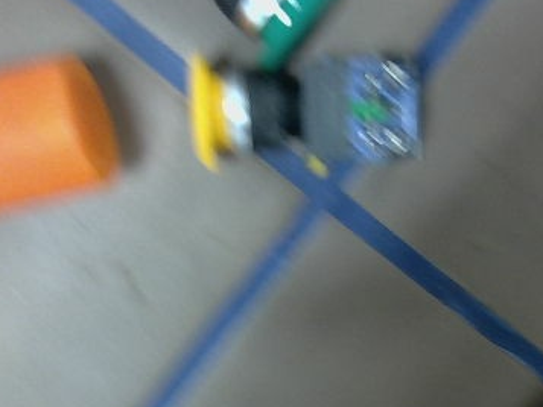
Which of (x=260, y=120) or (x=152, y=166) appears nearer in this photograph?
(x=260, y=120)

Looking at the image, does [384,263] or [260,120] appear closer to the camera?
[260,120]

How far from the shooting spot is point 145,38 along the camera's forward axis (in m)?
0.27

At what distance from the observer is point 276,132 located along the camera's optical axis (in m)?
0.24

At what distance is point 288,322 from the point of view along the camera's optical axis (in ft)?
0.93

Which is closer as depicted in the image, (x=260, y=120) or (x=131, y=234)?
(x=260, y=120)

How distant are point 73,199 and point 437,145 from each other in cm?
14.2

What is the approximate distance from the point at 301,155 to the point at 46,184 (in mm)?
92

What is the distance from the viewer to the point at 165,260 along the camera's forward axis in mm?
282

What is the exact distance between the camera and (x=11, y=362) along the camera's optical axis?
0.29 m

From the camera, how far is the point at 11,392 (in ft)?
0.96

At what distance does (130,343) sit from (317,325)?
0.07 m

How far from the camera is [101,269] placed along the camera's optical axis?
0.931 ft

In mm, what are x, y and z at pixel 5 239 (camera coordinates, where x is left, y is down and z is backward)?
(103, 14, -284)

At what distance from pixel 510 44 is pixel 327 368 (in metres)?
0.15

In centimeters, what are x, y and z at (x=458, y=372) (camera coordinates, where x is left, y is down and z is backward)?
(-7.6, 6.9, -28.1)

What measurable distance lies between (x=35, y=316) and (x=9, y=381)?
30mm

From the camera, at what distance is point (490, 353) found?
0.917 ft

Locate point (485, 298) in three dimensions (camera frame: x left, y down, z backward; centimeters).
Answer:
(-8.6, 3.8, -27.7)

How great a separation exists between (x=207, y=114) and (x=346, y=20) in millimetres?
68

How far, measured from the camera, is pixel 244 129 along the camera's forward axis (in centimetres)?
24.3
